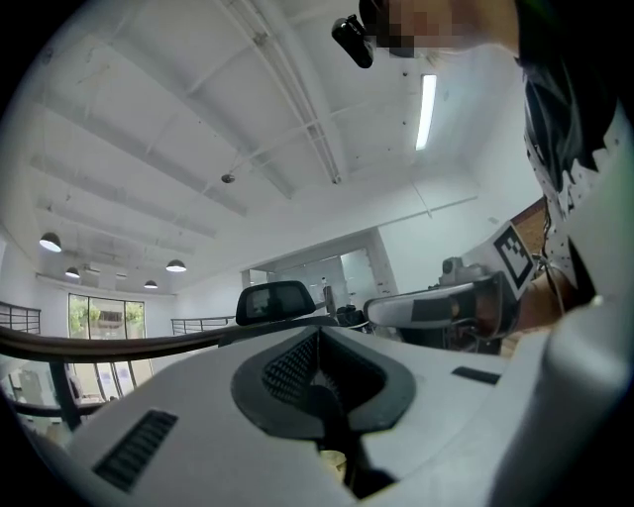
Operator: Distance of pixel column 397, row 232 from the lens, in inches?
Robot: 100.2 in
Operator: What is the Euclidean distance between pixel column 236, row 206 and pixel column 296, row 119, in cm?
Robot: 263.7 cm
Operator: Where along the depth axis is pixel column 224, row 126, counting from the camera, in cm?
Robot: 166.7 cm
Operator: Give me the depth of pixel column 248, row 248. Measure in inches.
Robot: 147.2 in
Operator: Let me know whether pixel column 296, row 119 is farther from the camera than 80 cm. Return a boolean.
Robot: true
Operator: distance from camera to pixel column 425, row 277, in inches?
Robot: 88.6 in
